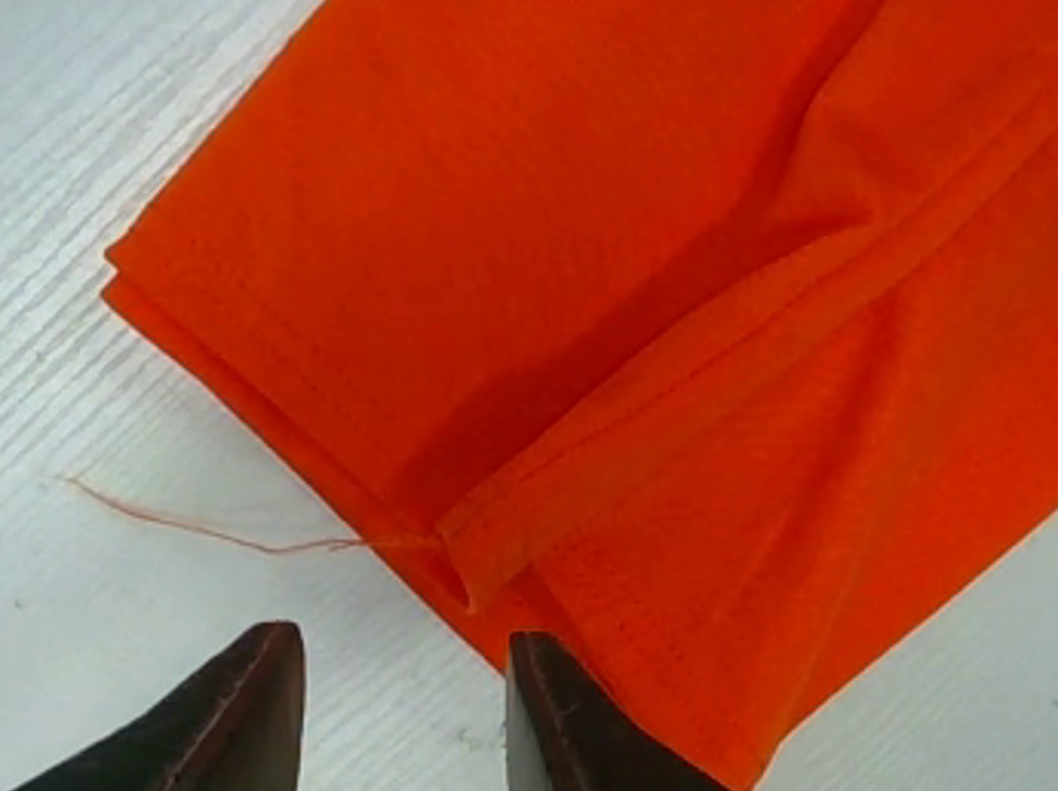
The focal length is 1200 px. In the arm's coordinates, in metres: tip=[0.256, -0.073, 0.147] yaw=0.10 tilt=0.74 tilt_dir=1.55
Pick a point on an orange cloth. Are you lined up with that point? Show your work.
Orange cloth: at (798, 145)
Going straight down, the gripper lands at: (365, 508)
Error right in the image ≈ 0.093 m
Error up in the image ≈ 0.080 m
Image right, in the arm's axes = (cos(yaw), sin(yaw)) = (cos(0.10), sin(0.10)) = (0.995, 0.100)
Image up, in the arm's axes = (-sin(yaw), cos(yaw)) = (-0.100, 0.995)
Move = error right * image right + error up * image up = 0.093 * (0.995, 0.100) + 0.080 * (-0.100, 0.995) = (0.085, 0.089) m
New position = tip + move = (0.256, -0.073) + (0.085, 0.089) = (0.341, 0.016) m
Length of the move = sqrt(0.085^2 + 0.089^2) = 0.123 m
Lined up (within 0.02 m)? 0.123 >= 0.02, so no
